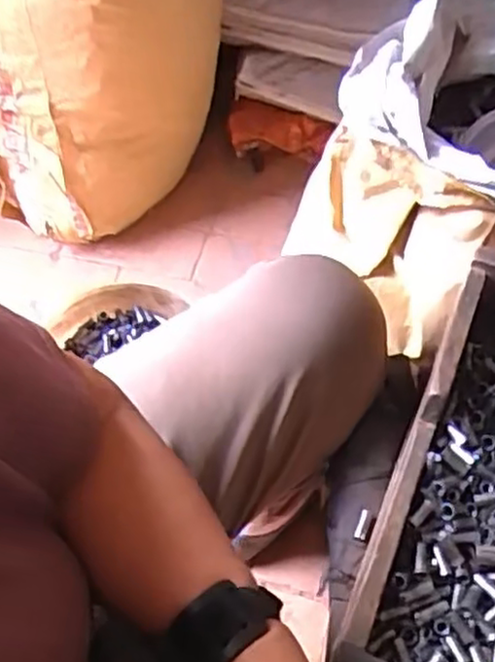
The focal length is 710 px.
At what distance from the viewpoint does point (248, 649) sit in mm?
333

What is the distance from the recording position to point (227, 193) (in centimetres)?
123.6

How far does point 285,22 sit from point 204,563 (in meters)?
0.914

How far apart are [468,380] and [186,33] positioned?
562 mm

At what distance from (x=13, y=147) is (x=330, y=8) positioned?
48.0 cm

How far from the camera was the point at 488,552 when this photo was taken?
0.511 m

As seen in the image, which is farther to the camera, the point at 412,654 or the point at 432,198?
the point at 432,198

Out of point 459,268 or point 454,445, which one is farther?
point 459,268

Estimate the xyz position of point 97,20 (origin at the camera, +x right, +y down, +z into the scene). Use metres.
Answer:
(-0.167, -0.342, 0.823)

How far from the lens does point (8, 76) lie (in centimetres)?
89.2

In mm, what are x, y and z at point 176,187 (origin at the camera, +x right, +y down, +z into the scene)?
(-122, -243, 1243)

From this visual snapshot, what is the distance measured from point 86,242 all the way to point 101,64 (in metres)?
0.324

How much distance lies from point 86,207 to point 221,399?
2.074ft

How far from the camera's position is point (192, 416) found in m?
0.523

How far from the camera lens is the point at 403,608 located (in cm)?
48.6

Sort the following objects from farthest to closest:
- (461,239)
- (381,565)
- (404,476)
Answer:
(461,239)
(404,476)
(381,565)

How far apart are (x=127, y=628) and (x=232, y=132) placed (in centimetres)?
101.2

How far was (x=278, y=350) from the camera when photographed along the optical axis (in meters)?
0.526

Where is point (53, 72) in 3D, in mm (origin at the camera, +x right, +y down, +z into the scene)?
(-233, -308, 885)

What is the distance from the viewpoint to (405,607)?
0.485m

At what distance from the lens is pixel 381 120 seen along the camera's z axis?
2.317ft

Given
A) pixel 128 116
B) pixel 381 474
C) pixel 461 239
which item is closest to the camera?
pixel 381 474
